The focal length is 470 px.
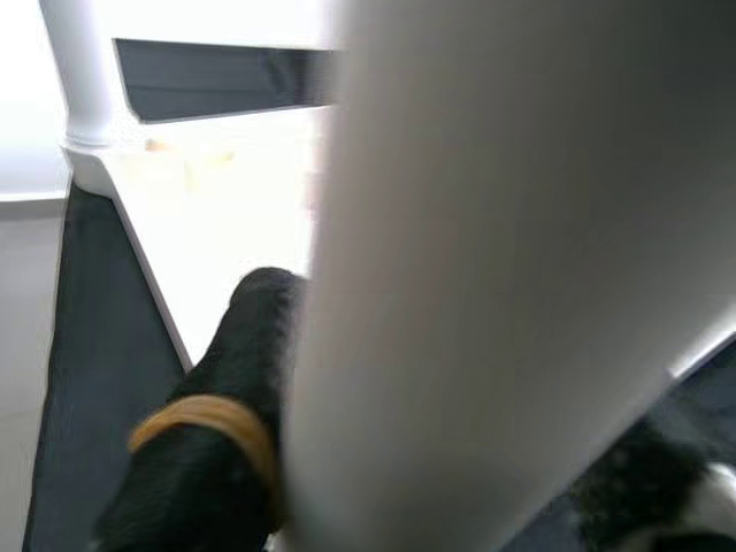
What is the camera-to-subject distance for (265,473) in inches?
2.39

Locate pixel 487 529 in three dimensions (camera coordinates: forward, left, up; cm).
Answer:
(6.6, -1.7, -3.8)

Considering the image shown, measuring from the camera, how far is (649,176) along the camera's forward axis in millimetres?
41

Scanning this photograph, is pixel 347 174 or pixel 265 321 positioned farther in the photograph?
pixel 265 321

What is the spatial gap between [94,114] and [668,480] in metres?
0.366

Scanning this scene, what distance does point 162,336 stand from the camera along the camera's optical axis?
0.868 ft

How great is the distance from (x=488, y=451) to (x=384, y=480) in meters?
0.014

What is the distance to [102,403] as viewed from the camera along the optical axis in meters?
0.231

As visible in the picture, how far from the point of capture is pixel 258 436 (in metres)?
0.061

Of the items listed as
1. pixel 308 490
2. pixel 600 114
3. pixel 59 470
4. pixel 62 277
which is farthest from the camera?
pixel 62 277

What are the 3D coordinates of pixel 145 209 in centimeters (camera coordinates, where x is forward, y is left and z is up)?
(30.1, 14.3, 3.6)

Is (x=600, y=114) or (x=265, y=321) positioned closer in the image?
(x=600, y=114)

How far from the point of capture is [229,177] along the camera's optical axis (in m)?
0.334

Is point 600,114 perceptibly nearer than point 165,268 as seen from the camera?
Yes

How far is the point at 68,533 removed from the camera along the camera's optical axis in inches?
7.48

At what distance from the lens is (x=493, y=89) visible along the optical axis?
0.135 ft

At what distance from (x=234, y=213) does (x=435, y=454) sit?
0.278 m

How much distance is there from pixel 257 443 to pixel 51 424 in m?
0.219

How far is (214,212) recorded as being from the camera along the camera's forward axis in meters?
0.308

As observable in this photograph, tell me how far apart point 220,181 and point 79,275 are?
107 millimetres

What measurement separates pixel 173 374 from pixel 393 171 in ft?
0.787

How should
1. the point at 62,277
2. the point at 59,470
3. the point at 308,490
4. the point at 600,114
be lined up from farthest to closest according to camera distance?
the point at 62,277 > the point at 59,470 > the point at 308,490 > the point at 600,114

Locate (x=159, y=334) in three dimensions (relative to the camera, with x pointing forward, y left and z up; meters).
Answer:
(0.265, 0.118, -0.039)
